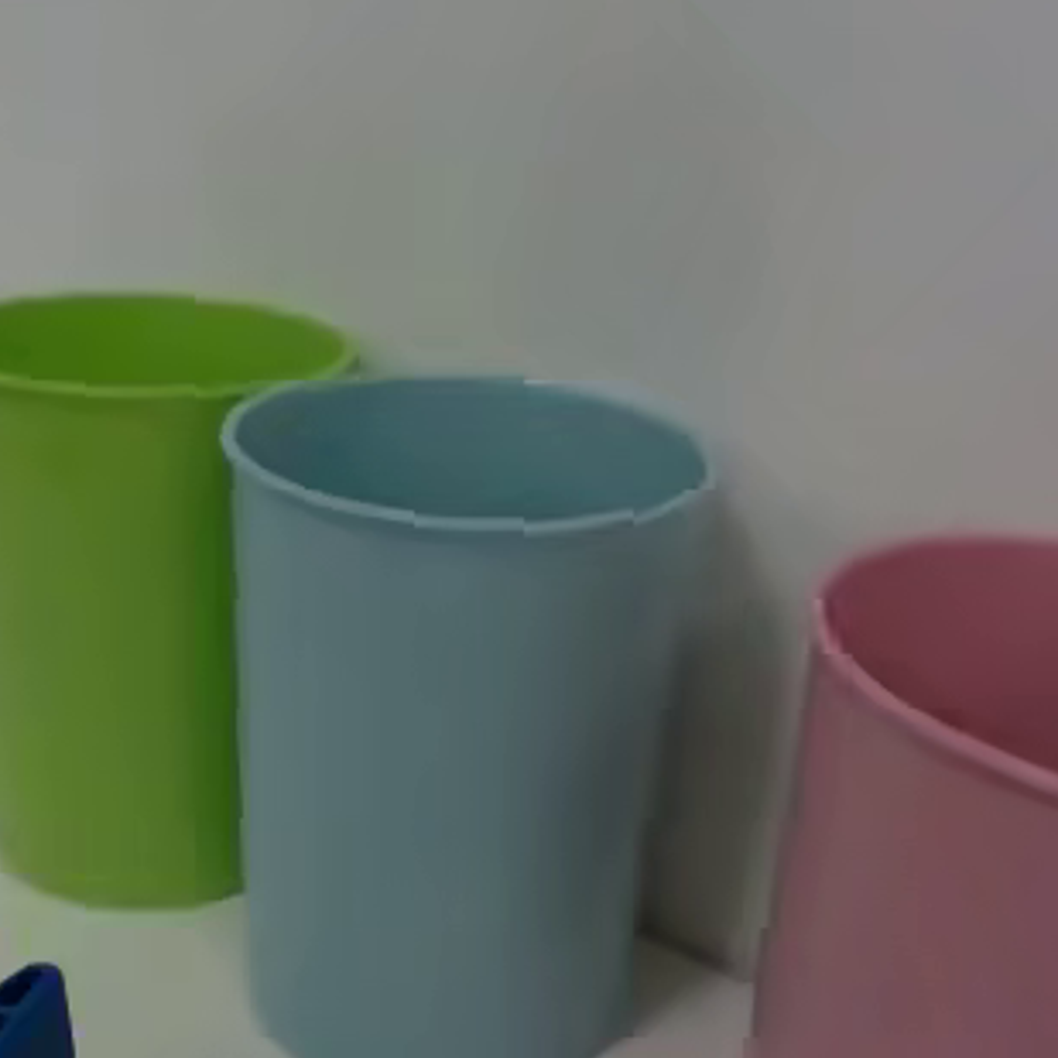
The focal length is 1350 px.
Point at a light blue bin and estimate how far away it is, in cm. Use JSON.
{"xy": [457, 662], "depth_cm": 40.7}
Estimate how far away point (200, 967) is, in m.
0.540
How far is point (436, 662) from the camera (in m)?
0.407
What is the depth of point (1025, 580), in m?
0.411
